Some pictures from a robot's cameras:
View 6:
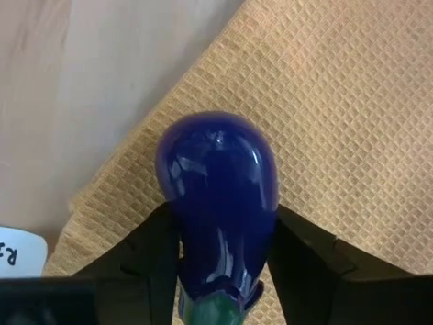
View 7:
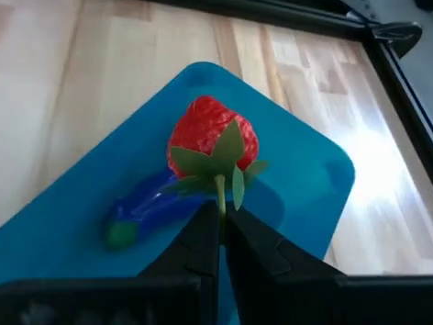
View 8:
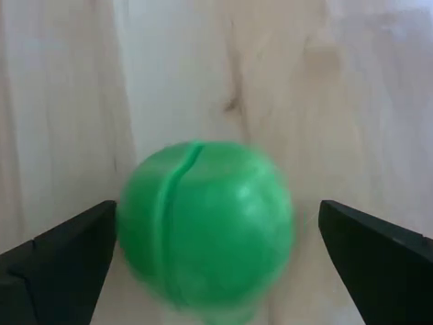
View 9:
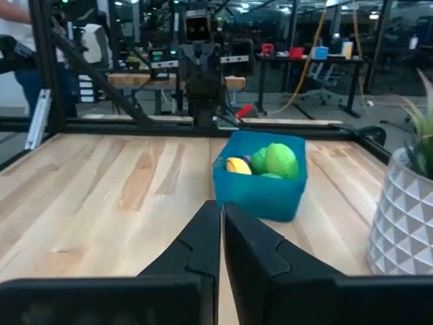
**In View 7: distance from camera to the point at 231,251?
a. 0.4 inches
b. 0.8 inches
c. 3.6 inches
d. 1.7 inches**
c

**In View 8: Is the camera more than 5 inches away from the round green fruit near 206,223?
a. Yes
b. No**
b

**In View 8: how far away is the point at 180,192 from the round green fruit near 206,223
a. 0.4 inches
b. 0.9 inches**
a

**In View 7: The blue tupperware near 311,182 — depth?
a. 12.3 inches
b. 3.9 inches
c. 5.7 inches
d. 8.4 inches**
d

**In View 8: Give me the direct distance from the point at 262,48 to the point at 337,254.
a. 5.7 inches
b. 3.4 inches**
b

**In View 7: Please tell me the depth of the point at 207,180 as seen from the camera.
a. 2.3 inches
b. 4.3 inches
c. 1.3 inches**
b

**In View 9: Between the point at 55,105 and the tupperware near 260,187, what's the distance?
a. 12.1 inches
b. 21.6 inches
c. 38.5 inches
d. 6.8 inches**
b

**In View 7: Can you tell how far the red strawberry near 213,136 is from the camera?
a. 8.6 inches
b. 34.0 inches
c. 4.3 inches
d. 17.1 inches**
c

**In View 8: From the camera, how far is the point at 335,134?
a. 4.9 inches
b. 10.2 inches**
a

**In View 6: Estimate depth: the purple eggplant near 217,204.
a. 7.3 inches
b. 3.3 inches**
b

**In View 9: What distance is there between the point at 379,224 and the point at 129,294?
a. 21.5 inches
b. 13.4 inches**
b

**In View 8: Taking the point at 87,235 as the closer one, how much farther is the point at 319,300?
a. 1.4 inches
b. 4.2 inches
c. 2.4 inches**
a

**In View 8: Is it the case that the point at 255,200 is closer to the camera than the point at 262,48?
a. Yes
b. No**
a

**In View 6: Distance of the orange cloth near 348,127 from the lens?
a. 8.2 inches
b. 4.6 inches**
b

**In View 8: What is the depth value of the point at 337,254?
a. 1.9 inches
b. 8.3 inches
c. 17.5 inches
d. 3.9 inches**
d

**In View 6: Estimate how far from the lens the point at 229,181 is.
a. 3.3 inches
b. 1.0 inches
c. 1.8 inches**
a

